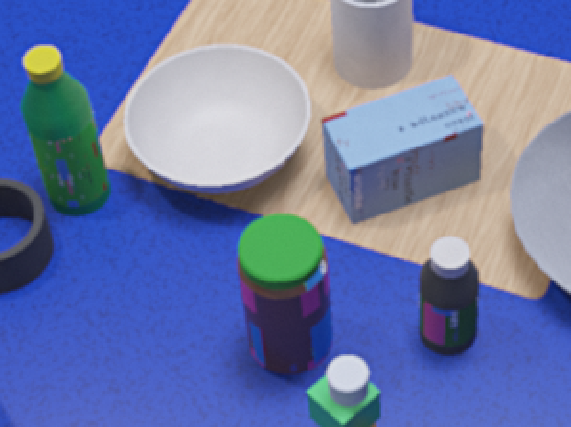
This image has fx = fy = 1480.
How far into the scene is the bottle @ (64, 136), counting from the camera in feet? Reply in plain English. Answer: It's roughly 4.1 feet from the lens.
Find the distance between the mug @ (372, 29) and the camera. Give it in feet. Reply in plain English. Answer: It's 4.4 feet away.
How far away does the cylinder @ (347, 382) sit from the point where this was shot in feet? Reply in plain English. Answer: I'd estimate 3.3 feet.
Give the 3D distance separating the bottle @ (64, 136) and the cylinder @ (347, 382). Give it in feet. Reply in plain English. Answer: Around 1.3 feet.
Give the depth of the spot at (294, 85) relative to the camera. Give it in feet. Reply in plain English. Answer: It's 4.4 feet away.
